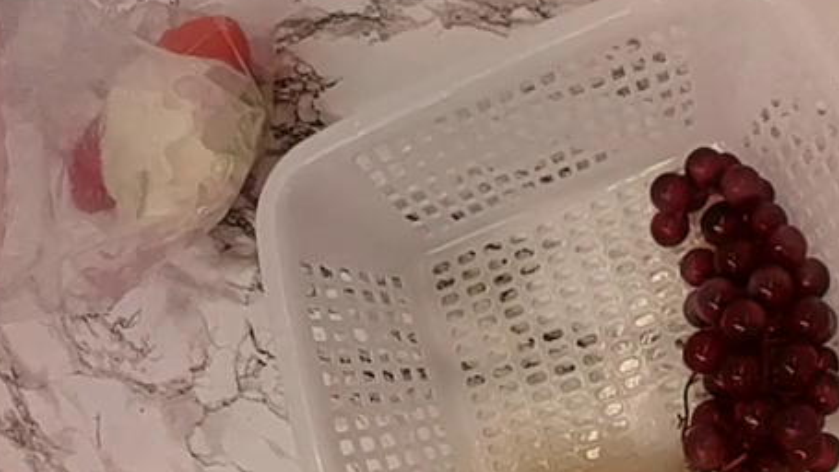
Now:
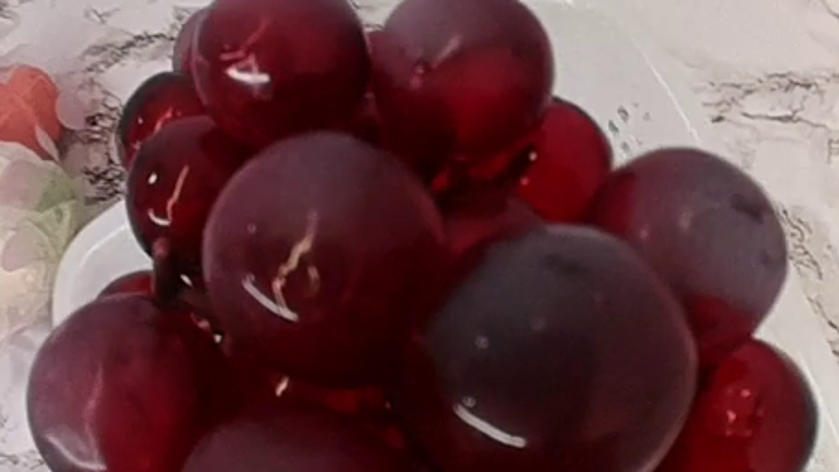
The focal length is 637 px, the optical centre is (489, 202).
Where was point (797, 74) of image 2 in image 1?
out of view
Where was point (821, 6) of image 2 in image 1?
out of view
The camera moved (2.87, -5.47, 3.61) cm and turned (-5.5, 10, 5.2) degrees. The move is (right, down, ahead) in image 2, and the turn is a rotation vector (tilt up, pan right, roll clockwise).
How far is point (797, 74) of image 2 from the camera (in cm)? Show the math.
Same point in image 1: out of view, so can't triangulate
Depth ~ 30.8 cm
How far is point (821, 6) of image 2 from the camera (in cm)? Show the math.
Same point in image 1: out of view, so can't triangulate
Depth ~ 31.4 cm
